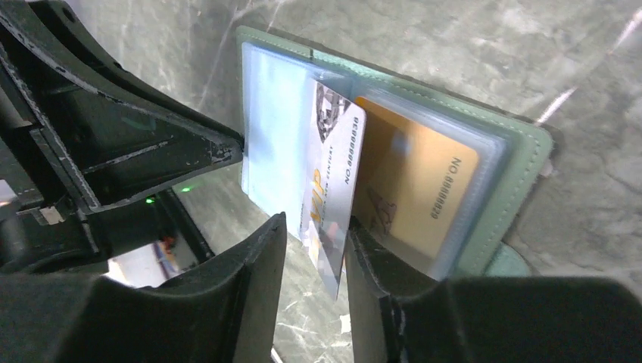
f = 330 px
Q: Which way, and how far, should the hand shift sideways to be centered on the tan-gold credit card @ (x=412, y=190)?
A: right: 3.7 cm
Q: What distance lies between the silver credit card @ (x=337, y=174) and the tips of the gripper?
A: about 2.8 cm
